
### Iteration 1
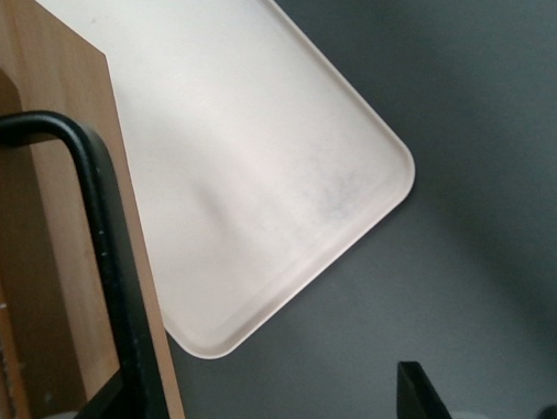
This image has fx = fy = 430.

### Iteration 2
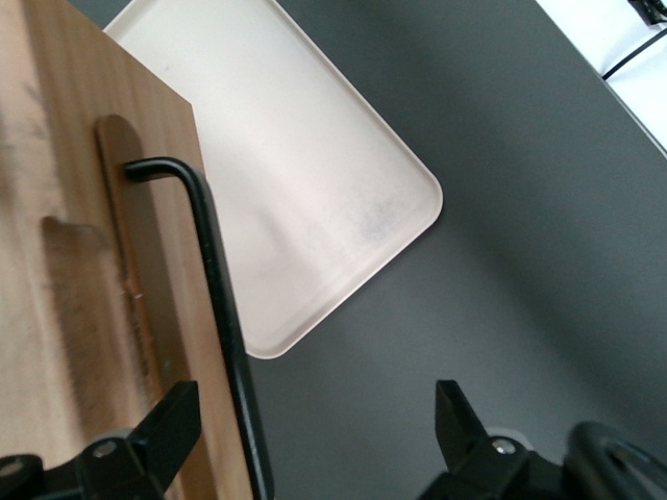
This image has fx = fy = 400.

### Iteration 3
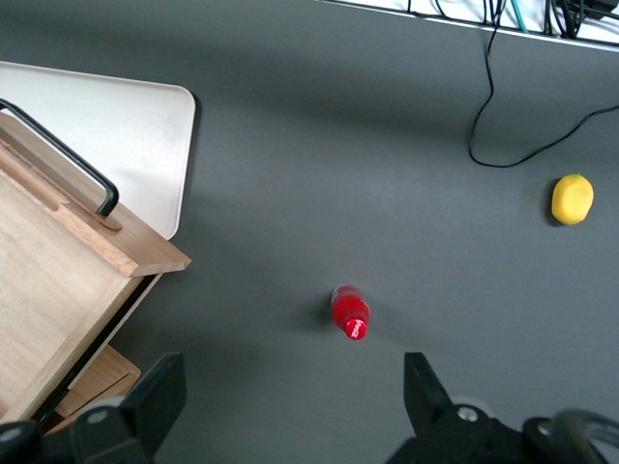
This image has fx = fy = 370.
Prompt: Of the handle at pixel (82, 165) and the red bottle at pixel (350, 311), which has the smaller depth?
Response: the handle

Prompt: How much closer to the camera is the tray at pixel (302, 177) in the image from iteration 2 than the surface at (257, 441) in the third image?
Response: 0.220 m

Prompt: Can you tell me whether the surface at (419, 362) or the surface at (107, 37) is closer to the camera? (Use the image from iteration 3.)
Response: the surface at (419, 362)

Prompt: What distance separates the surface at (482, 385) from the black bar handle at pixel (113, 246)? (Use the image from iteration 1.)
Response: ~0.365 m

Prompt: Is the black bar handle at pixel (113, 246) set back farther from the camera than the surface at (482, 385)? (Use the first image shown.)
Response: no

